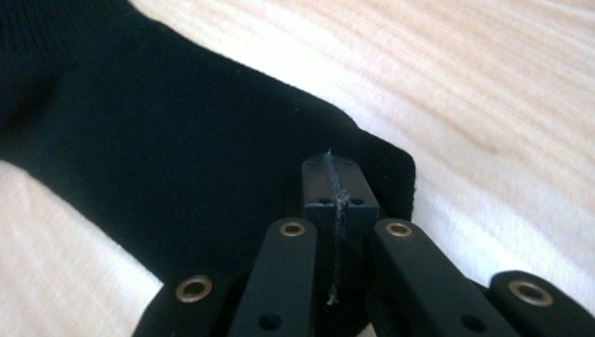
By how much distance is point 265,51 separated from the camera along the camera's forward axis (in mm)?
141

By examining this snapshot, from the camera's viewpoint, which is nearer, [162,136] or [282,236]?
[282,236]

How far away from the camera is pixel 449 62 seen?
0.435ft

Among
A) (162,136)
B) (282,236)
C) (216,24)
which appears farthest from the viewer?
(216,24)

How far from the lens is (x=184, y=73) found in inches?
5.17

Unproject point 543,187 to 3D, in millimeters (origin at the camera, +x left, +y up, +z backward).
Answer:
(-91, -7, -111)

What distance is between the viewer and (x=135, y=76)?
0.136 metres

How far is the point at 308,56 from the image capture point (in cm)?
13.9

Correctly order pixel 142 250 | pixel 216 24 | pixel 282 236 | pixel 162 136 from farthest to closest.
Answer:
pixel 216 24 → pixel 162 136 → pixel 142 250 → pixel 282 236

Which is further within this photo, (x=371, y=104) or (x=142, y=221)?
(x=371, y=104)

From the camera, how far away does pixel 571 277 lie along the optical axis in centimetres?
10.0

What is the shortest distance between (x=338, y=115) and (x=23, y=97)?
5.51 inches

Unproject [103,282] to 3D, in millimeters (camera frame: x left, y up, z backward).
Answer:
(70, -42, -110)

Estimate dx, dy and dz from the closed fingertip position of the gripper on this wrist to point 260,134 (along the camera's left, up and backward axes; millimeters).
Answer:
(23, 19, -2)

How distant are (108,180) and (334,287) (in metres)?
0.090

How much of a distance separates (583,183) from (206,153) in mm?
139

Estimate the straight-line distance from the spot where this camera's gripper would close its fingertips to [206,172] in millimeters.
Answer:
42

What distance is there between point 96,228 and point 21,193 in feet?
0.099

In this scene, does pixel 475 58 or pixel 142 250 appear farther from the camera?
pixel 475 58

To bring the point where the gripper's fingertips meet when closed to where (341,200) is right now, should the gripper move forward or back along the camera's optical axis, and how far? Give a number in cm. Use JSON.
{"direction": "back", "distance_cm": 3.3}

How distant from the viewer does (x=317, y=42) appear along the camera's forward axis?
14.1cm

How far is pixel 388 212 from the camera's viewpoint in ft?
0.300

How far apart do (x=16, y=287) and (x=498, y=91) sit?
20.2cm

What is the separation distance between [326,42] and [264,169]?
0.070 metres

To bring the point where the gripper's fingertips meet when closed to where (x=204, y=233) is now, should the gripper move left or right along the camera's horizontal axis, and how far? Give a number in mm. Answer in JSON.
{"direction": "left", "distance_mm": 39}

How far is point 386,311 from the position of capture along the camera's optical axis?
6.8cm

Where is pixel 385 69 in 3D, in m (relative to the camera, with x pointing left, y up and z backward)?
(-0.039, 0.043, -0.133)
